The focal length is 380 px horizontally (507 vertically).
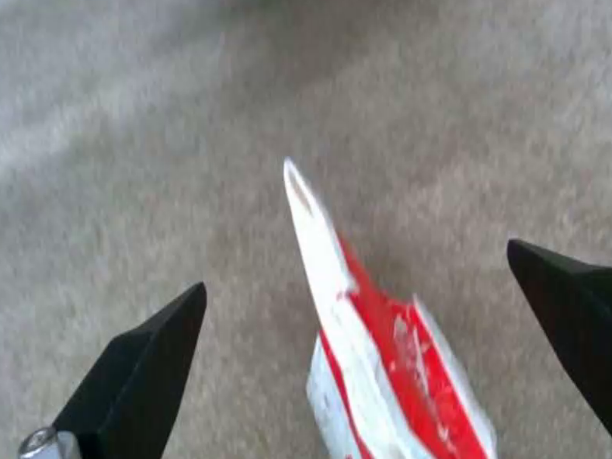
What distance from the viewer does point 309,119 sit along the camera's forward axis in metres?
0.281

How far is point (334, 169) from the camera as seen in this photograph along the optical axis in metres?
0.257

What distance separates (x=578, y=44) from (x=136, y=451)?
320 millimetres

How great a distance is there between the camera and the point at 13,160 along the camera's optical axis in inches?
13.13

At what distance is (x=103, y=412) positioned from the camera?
3.21 inches

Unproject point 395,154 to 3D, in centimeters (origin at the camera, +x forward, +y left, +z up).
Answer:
(25.1, -6.1, 3.8)

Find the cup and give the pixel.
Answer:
(378, 366)

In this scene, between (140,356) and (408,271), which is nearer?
(140,356)

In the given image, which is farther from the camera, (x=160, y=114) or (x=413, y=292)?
(x=160, y=114)

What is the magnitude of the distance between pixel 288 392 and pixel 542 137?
19.7 centimetres

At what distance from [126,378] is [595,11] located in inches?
13.69

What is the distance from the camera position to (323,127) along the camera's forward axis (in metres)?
0.275

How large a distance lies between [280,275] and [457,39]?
0.193 metres

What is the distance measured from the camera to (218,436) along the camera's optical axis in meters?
0.203

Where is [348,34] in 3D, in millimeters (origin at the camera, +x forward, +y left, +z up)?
(311, -36, 122)

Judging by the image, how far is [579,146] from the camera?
0.224m

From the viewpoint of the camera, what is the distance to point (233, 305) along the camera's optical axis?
0.232 m

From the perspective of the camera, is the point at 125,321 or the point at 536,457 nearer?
the point at 536,457
